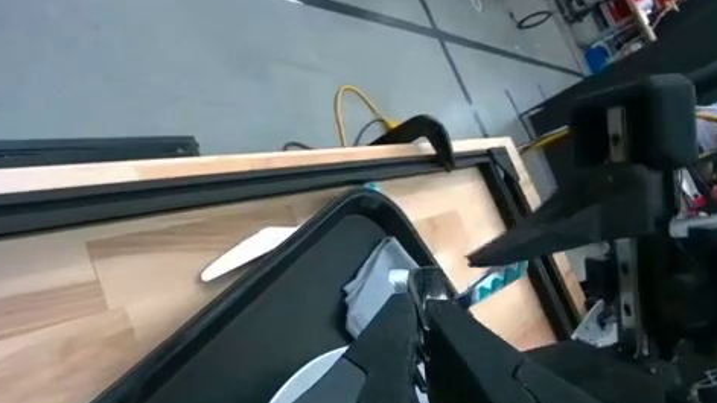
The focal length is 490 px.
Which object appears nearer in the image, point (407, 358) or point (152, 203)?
point (407, 358)

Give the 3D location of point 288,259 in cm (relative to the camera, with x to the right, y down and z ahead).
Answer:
(-5.8, 4.9, 41.3)

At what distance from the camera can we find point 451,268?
0.605 meters

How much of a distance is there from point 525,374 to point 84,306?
302 millimetres

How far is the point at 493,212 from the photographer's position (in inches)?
29.68

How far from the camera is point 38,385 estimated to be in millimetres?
268

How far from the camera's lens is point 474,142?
0.764 meters

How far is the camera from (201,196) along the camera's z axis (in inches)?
14.59

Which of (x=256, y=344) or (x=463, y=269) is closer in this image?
(x=256, y=344)

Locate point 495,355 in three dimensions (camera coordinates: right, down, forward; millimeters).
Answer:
(21, 23, 73)

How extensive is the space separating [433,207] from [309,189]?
0.215 metres

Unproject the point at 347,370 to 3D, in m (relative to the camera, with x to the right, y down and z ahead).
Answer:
(-0.001, 0.024, 0.068)

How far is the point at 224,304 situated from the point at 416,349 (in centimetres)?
29.3

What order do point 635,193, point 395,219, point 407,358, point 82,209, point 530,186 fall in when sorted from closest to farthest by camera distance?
point 407,358 → point 635,193 → point 82,209 → point 395,219 → point 530,186

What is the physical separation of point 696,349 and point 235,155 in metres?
0.355

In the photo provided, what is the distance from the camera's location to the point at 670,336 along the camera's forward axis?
209 mm

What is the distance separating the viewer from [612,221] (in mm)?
213

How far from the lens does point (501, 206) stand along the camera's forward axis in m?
0.763

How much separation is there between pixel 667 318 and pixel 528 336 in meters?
0.506

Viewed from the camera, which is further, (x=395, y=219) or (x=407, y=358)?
(x=395, y=219)

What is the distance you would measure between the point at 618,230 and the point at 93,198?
299 millimetres

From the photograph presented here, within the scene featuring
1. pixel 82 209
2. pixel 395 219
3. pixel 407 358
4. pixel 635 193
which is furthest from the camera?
pixel 395 219

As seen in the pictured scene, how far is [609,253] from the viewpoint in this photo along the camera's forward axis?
239 mm
